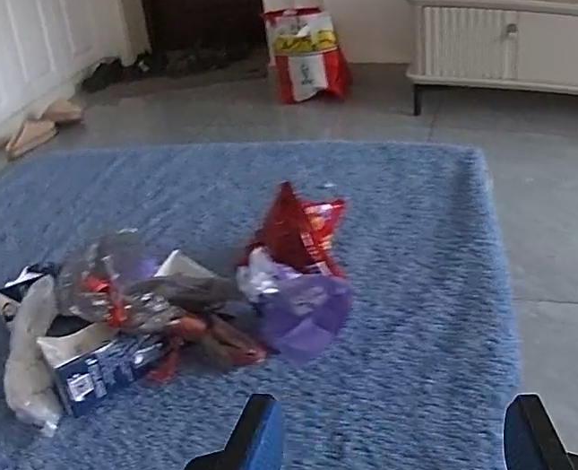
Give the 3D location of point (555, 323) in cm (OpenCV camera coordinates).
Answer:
(47.3, 15.7, 90.0)

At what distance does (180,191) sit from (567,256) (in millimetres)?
859

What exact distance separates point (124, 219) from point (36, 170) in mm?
227

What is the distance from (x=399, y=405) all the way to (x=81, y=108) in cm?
247.1

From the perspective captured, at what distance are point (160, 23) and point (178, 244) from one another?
8.987 feet

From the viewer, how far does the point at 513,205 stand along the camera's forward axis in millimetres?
1227

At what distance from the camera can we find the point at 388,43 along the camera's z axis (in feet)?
6.24

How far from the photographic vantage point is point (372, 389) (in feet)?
0.97

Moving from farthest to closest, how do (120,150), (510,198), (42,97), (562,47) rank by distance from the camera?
(42,97) → (562,47) → (510,198) → (120,150)

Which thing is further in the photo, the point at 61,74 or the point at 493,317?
the point at 61,74

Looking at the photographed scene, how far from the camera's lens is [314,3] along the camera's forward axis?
1.92 m

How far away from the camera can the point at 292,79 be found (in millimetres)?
1896

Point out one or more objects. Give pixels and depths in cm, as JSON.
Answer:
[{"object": "red snack bag", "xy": [304, 230], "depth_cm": 35.0}, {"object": "purple bag", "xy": [304, 317], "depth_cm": 28.8}, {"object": "blue carton", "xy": [100, 373], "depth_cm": 30.9}]

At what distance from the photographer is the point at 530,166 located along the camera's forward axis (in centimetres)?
136.2

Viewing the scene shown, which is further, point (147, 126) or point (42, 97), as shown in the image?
point (42, 97)

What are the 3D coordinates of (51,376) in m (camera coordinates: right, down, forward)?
(-0.146, 0.081, 0.305)

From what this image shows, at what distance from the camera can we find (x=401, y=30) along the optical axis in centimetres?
185.5

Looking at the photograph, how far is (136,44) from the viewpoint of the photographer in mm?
2837
